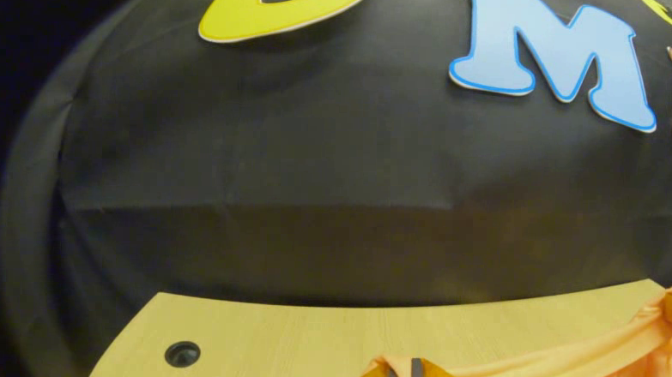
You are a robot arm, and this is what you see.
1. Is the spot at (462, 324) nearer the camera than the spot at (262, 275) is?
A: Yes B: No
A
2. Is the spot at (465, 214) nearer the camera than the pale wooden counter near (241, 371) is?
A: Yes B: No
B
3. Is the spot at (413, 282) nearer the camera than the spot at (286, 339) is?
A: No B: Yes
A
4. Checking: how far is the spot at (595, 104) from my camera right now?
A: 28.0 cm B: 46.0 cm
A
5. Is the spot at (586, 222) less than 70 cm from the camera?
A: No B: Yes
B
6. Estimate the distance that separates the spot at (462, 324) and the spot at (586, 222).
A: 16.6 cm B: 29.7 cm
B
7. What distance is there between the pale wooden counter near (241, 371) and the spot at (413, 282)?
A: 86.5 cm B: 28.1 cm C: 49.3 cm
B
